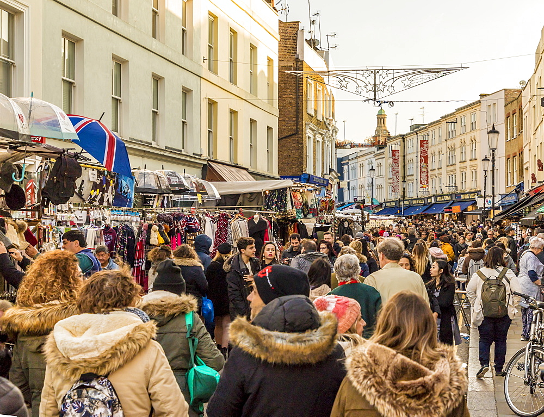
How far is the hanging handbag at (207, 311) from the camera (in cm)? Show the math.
Endpoints: (206, 296), (206, 324)
Real size ≈ 33.9 cm
Size in pixels = 324 - 296 = 28 px
Focal length ≈ 650 px
Distance = focal length * real size / size in pixels = 650 * 33.9 / 28 = 787.0 cm
